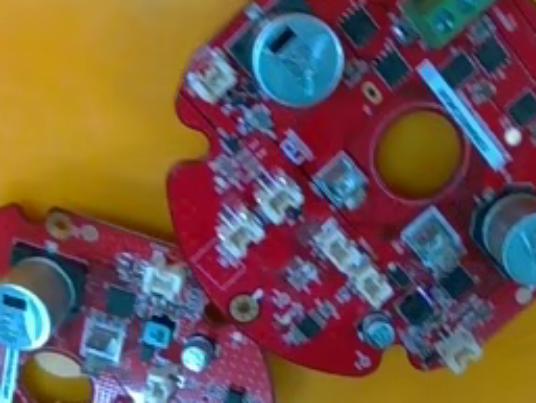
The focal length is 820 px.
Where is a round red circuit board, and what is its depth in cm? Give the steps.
Location: (303, 232)
Edge pixels: (238, 12), (523, 306)
Apparent size = sqrt((523 - 238)^2 + (306 - 12)^2) = 409 px
Physical size ≈ 9.1 cm
Distance from the camera = focal length * physical size / apparent size = 820 * 9.1 / 409 = 18.2 cm
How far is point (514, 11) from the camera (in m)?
0.16
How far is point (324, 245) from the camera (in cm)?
17.2
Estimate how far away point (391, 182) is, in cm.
18.0
